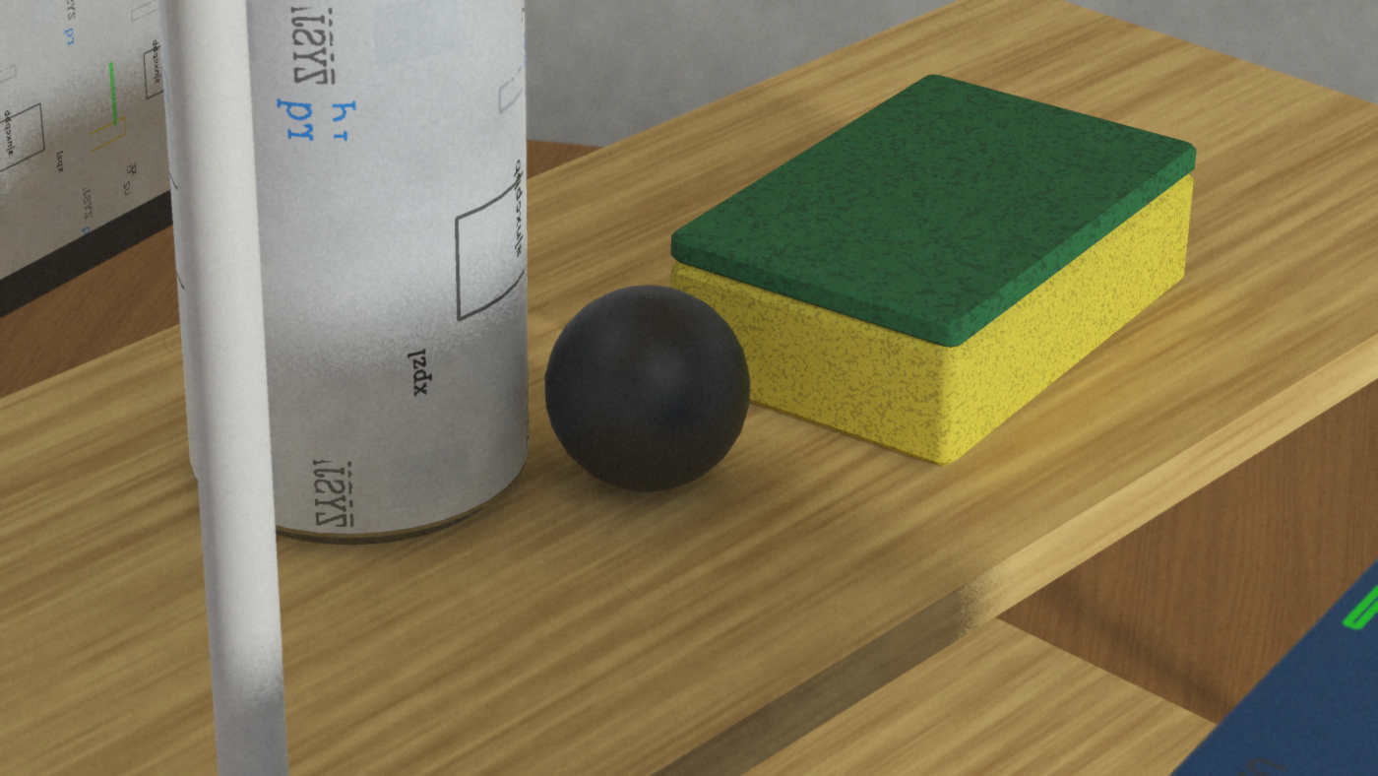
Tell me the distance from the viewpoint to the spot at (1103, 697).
about 0.908 metres
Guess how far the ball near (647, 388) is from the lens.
about 0.589 metres
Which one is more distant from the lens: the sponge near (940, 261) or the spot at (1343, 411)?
the spot at (1343, 411)
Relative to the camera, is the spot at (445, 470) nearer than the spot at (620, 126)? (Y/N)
Y
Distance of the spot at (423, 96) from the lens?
about 0.551 metres
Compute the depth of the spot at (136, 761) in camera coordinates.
about 0.533 metres
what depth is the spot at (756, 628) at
about 0.572 metres
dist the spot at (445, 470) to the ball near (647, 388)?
about 0.041 metres
